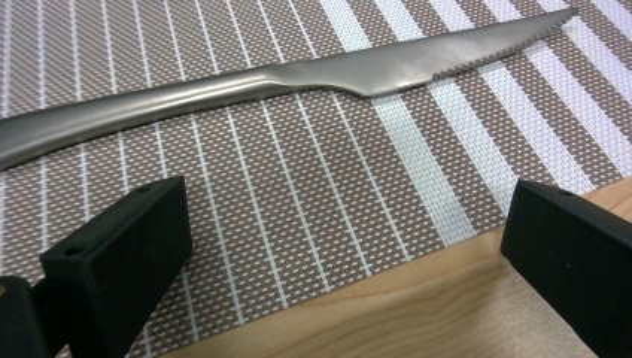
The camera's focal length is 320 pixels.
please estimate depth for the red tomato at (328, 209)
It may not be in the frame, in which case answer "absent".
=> absent
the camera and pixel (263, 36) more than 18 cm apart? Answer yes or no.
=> No.
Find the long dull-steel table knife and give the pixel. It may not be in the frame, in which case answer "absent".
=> (298, 79)
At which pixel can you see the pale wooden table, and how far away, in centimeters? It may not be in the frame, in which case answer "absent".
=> (416, 313), 9.0 cm
